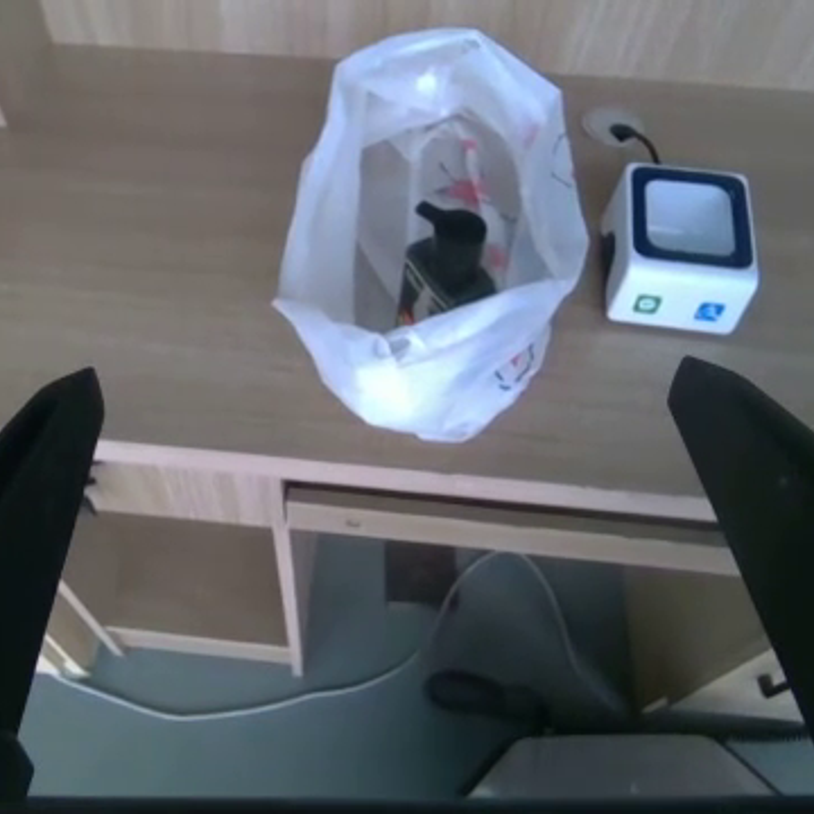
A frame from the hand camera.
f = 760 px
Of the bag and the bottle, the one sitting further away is the bag.
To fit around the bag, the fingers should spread 193 mm.
